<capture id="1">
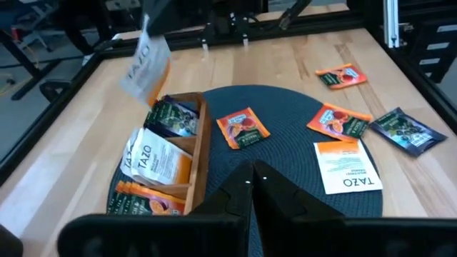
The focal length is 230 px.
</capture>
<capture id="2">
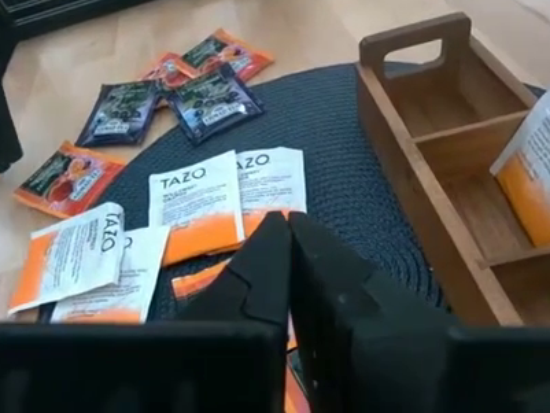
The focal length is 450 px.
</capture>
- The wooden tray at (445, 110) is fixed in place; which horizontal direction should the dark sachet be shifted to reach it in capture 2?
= right
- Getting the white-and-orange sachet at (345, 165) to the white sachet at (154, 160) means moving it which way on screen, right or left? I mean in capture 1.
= left
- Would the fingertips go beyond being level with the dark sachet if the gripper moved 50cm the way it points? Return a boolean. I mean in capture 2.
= true
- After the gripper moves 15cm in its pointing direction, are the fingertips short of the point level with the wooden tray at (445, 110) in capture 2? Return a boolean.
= true
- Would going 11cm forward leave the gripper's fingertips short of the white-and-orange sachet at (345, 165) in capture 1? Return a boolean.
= true
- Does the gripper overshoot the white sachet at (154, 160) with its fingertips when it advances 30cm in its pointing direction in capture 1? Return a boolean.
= true
